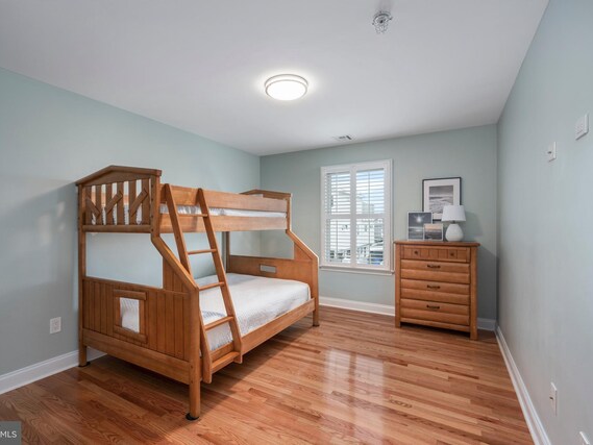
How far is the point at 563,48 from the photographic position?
1.46m

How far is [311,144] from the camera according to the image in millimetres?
4335

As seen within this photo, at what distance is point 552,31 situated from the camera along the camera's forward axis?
1.60 m

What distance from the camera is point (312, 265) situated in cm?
360

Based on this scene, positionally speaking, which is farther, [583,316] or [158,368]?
[158,368]

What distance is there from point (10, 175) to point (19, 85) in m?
0.69

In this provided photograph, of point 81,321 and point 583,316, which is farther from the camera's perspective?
point 81,321

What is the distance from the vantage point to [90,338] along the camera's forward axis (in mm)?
2431

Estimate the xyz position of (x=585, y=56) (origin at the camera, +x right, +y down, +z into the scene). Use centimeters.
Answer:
(112, -65, 123)

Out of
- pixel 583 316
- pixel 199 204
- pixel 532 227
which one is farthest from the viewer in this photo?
pixel 199 204

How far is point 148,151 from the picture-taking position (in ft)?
10.4

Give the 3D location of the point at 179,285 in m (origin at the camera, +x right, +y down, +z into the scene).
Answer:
(-0.76, 0.41, 1.93)

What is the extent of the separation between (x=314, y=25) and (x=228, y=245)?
3.02 meters

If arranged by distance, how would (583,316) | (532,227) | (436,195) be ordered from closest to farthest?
(583,316)
(532,227)
(436,195)

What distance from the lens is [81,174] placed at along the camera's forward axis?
8.43ft

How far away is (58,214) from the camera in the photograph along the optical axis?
2418 mm

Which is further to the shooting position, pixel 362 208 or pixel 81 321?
pixel 362 208

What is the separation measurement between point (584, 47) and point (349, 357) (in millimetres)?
2543

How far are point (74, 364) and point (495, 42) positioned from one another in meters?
3.97

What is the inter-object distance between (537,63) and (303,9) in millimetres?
1425

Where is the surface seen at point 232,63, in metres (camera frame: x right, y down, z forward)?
(-0.45, -1.13, 2.12)

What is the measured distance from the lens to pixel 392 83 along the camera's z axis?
250 centimetres

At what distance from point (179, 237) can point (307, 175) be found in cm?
290
